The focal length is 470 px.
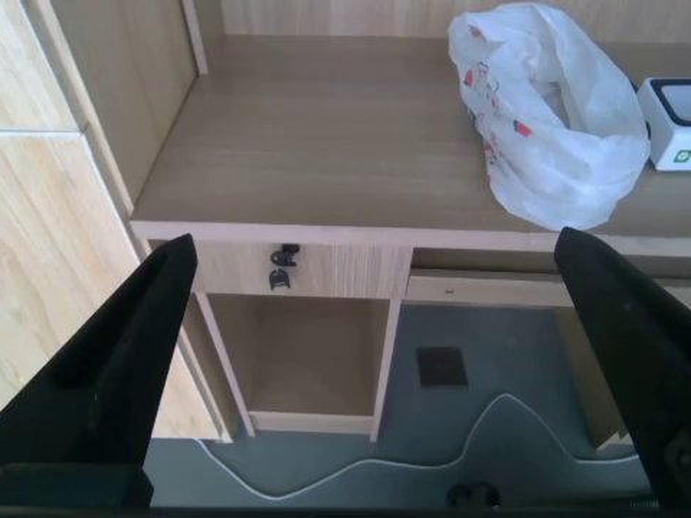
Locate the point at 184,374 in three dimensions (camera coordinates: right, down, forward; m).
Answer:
(-0.260, 0.188, 0.747)

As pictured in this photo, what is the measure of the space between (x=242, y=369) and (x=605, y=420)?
77.2cm

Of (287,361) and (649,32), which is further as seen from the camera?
(287,361)

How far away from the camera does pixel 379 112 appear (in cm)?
65.7

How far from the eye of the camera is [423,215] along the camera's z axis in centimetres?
52.9

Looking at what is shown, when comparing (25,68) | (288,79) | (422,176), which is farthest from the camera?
(288,79)

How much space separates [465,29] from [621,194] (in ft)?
0.917

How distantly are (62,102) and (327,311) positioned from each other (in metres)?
0.767

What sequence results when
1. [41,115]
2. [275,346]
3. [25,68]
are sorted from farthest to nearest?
[275,346], [41,115], [25,68]

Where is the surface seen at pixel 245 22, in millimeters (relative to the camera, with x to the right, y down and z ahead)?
(-167, -392, 779)

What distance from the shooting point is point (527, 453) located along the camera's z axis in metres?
1.026

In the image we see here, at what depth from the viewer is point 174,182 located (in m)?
0.549

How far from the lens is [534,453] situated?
1.027 metres

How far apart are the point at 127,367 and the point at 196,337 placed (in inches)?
26.39

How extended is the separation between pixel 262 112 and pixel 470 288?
1.197ft

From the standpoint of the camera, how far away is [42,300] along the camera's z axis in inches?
23.76

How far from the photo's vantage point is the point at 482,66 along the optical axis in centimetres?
51.3

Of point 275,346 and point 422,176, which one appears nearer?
point 422,176

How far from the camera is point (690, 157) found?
0.580m

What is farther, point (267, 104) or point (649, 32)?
point (649, 32)

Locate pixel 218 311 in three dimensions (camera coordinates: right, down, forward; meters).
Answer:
(-0.191, 0.079, 0.695)

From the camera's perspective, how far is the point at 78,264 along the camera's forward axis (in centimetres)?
55.3

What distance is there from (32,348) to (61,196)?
1.136 feet
